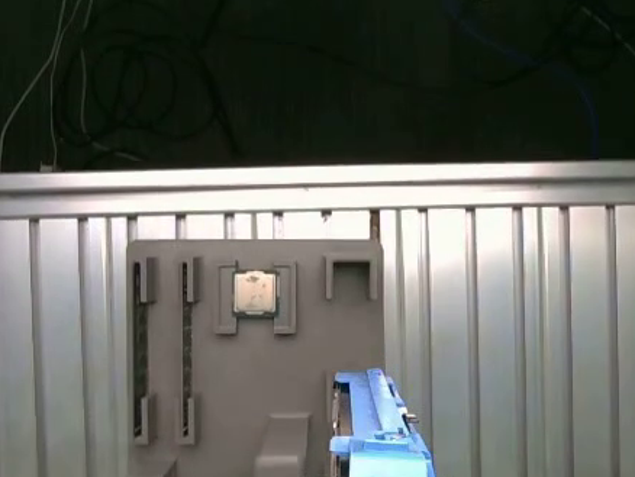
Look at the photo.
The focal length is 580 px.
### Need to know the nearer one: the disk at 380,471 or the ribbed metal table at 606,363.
The disk.

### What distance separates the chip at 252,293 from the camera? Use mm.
Roughly 451 millimeters.

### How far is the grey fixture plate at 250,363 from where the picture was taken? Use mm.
Roughly 458 millimeters.

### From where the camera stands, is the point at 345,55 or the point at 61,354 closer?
The point at 61,354.

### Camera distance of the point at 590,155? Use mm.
Roughly 1326 millimeters.

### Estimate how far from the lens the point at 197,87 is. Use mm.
Roughly 1332 millimeters.

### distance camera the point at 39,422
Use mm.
Roughly 466 millimeters.

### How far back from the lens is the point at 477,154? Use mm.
Roughly 1325 millimeters.

